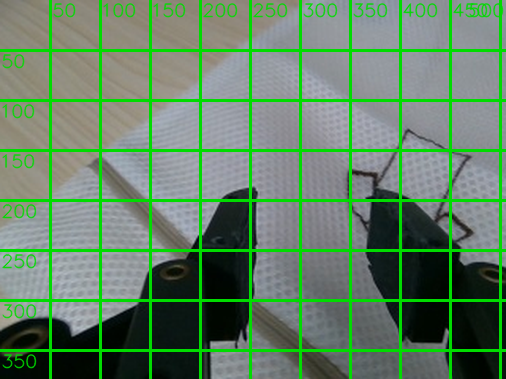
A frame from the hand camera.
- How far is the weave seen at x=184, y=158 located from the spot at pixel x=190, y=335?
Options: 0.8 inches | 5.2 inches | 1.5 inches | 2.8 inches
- 5.2 inches
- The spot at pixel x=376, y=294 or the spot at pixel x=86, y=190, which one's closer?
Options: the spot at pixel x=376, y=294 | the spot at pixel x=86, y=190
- the spot at pixel x=376, y=294
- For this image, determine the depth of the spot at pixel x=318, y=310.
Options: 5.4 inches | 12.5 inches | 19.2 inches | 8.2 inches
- 5.4 inches
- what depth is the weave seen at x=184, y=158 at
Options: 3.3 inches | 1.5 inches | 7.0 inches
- 7.0 inches
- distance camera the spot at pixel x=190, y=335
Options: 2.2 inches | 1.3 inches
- 2.2 inches
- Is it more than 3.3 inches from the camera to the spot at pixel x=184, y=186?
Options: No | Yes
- Yes
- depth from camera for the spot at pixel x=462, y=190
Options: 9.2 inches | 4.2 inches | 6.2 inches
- 6.2 inches
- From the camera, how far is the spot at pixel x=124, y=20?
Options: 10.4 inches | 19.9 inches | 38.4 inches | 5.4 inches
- 10.4 inches
